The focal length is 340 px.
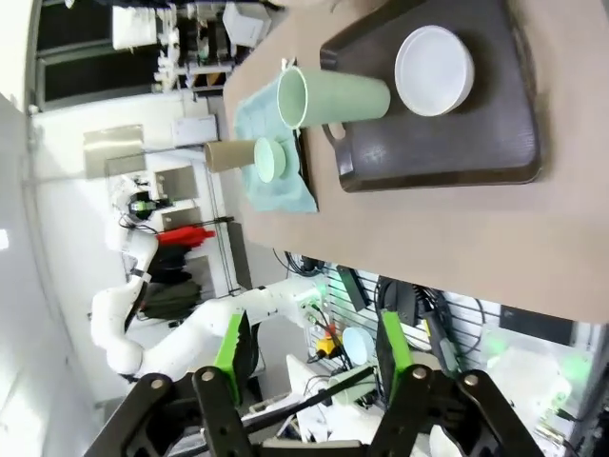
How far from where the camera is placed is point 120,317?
1.065 metres

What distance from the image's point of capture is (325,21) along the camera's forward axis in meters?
0.596

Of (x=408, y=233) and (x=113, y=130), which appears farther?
(x=113, y=130)

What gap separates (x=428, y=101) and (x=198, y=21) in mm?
2920

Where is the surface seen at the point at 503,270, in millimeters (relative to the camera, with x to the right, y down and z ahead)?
(261, 46, 404)

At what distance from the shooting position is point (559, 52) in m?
0.264

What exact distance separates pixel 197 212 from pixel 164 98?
1481mm

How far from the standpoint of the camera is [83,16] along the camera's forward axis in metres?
2.782

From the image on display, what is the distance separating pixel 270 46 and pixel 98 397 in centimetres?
498.5

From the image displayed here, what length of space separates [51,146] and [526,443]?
14.344 feet

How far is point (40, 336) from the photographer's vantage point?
2.721 meters

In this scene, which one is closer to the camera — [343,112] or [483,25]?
[483,25]

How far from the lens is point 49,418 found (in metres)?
2.305

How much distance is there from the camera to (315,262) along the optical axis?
1124 millimetres

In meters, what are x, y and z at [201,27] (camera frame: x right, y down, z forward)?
(-0.905, -1.805, 2.522)

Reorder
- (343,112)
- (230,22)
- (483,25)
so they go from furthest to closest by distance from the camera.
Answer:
(230,22)
(343,112)
(483,25)

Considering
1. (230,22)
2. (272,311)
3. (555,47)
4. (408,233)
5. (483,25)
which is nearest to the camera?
(555,47)

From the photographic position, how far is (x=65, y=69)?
2.901 metres

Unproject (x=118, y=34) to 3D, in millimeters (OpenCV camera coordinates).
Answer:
(-1593, -1709, 2283)

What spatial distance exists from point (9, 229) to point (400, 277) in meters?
3.437

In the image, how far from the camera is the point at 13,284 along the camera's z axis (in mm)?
2320

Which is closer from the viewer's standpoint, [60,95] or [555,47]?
[555,47]

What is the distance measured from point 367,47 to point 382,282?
0.546 m
